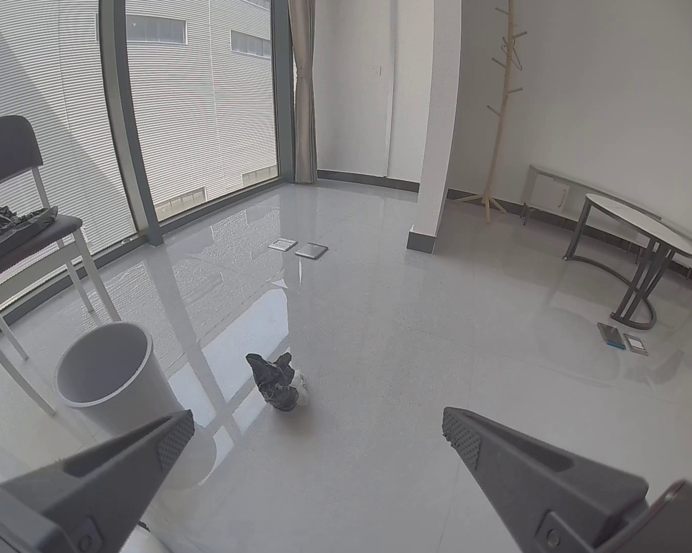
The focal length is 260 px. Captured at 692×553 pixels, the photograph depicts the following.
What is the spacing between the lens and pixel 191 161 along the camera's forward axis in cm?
148.5

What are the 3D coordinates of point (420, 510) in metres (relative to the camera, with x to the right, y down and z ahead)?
(0.161, 0.455, 0.403)

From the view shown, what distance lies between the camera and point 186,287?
0.95 metres

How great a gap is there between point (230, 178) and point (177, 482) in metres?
1.97

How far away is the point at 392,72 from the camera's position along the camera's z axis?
1.89 m

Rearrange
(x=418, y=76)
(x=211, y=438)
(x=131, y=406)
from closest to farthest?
(x=131, y=406) → (x=211, y=438) → (x=418, y=76)

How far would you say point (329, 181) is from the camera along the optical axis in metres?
2.51

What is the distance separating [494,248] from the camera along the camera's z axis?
55.95 inches

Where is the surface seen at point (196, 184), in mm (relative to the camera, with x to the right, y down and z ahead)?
(-1010, -643, 1576)

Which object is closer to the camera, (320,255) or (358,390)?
(358,390)

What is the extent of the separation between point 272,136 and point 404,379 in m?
2.29

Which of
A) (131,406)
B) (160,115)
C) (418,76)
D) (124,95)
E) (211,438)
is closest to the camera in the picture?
(131,406)

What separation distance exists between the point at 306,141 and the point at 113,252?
1789mm

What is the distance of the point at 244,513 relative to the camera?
0.37m

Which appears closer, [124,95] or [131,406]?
[131,406]

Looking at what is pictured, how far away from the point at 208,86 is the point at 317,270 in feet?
5.02

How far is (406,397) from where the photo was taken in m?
0.63

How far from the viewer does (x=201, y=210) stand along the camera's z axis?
5.207 ft

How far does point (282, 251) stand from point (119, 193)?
3.262 feet

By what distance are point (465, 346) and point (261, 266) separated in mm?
861

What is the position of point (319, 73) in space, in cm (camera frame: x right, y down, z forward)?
(-19.7, -186.5, 205.4)

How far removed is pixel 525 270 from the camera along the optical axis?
122.3cm

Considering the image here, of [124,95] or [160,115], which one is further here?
[160,115]
